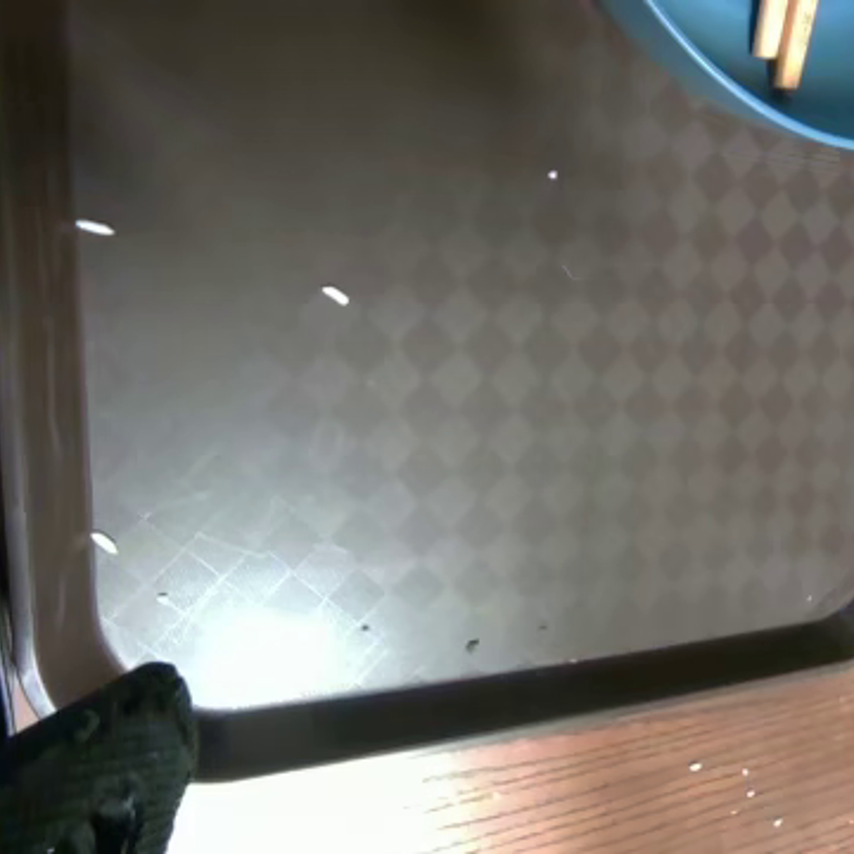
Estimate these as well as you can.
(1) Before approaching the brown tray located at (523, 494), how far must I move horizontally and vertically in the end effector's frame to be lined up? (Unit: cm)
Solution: Move 0.5 cm left and 4.7 cm down.
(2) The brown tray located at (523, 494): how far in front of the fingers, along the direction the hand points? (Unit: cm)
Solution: Estimated 12.8 cm.
